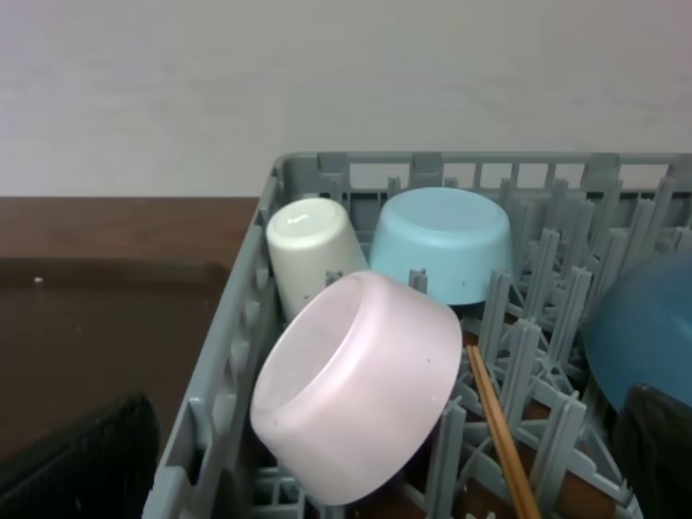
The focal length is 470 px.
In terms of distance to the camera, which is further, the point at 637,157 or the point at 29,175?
the point at 29,175

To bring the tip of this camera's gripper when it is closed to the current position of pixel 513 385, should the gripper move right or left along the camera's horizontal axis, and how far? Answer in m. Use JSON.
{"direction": "right", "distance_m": 0.091}

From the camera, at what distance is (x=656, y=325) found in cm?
22.4

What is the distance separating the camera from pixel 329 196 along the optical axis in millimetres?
484

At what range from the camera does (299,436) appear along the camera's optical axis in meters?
0.20

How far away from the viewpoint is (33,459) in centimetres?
6.9

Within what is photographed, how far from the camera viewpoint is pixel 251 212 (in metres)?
0.59

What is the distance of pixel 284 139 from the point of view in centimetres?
58.6

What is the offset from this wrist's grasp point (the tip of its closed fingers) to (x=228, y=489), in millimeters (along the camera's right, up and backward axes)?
(-59, -69, -120)

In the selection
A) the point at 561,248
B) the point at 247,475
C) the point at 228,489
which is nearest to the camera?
the point at 228,489

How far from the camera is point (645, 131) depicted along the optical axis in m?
0.56

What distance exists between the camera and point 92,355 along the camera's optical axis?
36.5cm

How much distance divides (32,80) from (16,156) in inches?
4.10

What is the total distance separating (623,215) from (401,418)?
0.43m

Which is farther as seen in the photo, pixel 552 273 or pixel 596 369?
pixel 552 273

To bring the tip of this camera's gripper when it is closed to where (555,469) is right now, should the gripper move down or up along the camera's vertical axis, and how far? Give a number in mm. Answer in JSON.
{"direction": "down", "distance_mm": 66}

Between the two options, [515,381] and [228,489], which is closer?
[228,489]

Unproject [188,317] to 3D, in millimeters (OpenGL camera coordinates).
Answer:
(-132, -49, -404)

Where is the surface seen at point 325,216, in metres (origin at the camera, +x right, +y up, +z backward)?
(-0.014, 0.029, -0.320)

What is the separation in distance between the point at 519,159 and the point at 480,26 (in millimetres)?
169

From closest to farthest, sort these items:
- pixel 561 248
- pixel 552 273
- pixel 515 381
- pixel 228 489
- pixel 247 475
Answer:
pixel 228 489, pixel 247 475, pixel 515 381, pixel 552 273, pixel 561 248

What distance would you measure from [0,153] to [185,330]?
1.376ft

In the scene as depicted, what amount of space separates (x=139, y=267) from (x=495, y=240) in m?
0.34

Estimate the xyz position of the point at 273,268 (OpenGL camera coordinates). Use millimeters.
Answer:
(-50, -7, -333)

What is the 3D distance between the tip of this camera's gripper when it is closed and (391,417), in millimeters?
102

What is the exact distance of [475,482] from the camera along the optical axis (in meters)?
0.26

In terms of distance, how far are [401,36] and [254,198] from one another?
0.27 meters
